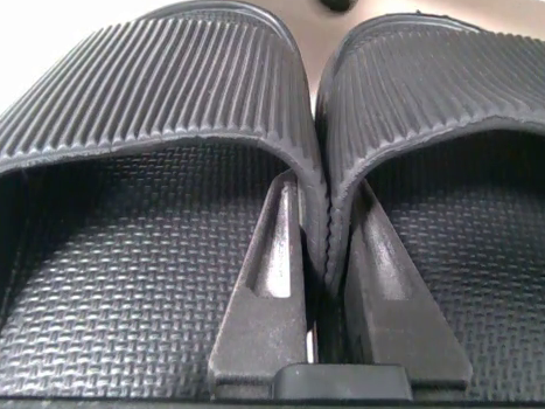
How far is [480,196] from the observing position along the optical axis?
132 mm

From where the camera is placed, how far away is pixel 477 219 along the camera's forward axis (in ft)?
0.423

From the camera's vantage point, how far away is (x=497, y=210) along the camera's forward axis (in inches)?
5.12

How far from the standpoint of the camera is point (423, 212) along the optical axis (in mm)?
127

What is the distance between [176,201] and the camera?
12.8cm

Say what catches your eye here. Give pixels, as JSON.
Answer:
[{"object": "black slippers", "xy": [200, 144]}]
